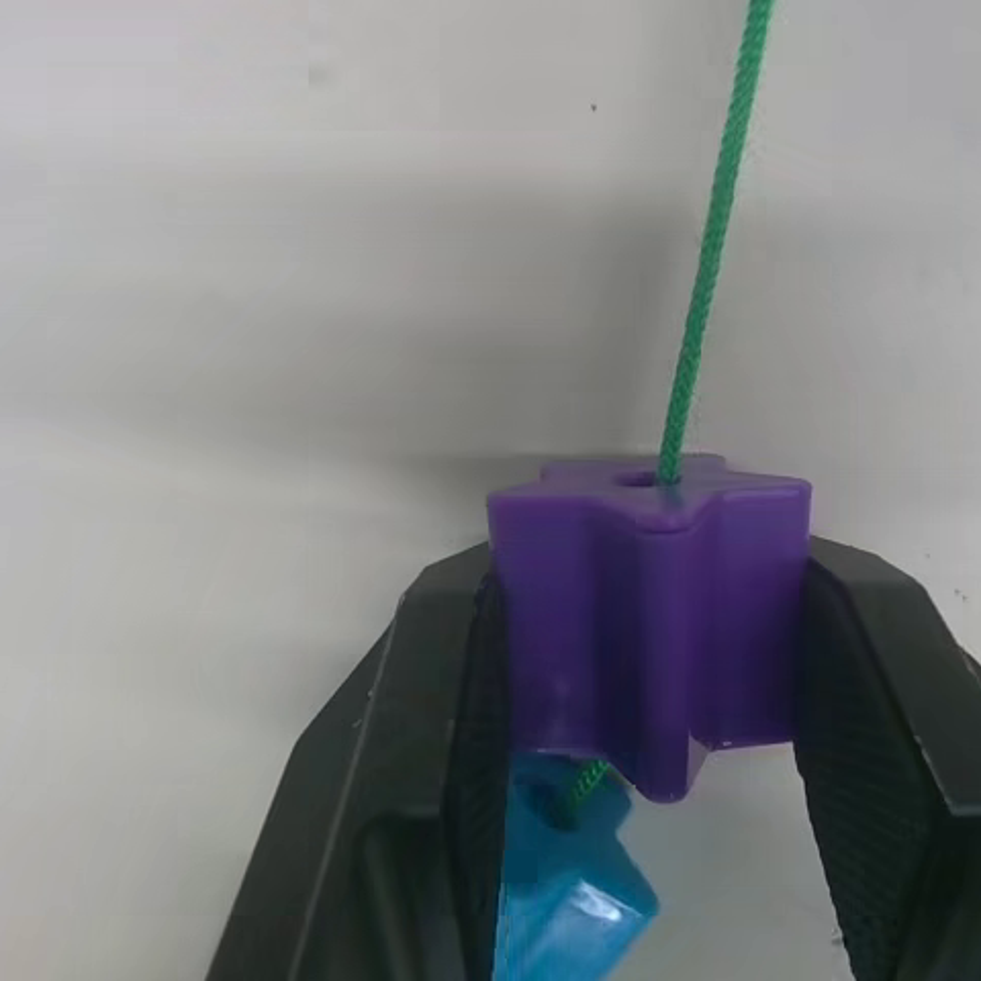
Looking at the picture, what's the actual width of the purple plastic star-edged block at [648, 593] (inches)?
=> about 1.2 inches
